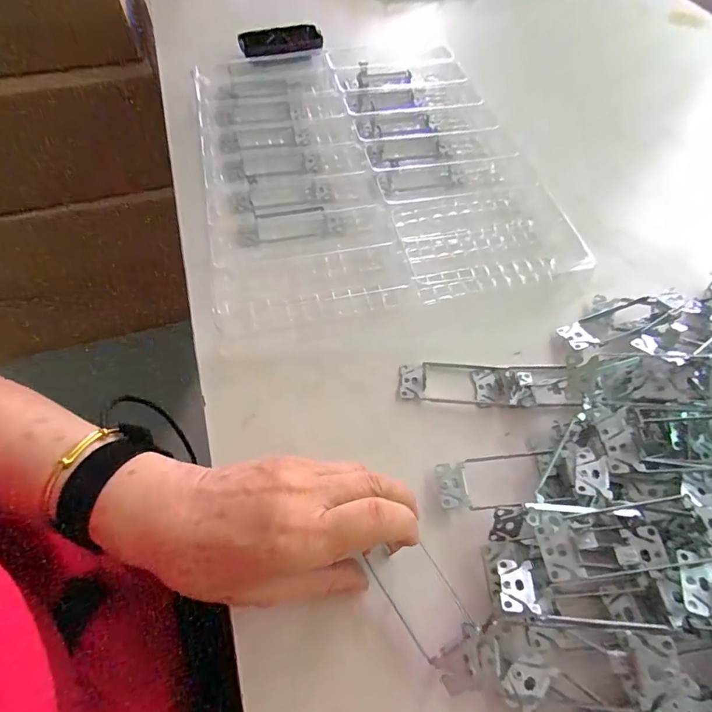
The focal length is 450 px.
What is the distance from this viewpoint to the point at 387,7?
0.74 metres

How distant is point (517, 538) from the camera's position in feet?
0.97

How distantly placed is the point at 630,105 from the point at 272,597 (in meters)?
0.72

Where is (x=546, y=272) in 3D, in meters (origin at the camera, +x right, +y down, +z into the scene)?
(0.181, -0.079, 0.426)

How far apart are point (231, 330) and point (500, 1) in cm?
75.8

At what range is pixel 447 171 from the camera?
489 mm

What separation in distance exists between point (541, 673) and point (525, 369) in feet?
0.68

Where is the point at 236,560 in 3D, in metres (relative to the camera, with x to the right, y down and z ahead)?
(-0.059, 0.102, 0.223)

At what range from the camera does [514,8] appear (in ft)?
2.45

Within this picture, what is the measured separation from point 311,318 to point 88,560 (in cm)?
24.2

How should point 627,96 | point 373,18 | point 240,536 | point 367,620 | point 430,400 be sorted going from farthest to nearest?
point 373,18, point 627,96, point 430,400, point 367,620, point 240,536

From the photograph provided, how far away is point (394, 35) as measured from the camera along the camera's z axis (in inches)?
29.58

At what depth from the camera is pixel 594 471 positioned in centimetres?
29.5

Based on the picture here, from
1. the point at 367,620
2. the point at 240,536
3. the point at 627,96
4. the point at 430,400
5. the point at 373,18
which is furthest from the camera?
the point at 373,18

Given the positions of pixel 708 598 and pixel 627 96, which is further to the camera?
pixel 627 96

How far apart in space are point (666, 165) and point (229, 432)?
557 millimetres

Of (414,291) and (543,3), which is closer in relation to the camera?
(414,291)

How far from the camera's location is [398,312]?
1.320ft

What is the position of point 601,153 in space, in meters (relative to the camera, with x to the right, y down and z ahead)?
(0.278, -0.229, 0.508)

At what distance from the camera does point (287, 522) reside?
22.4 cm

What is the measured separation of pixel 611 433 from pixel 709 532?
0.246 feet

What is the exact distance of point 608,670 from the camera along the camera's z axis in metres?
0.26

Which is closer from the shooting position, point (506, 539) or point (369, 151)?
point (506, 539)
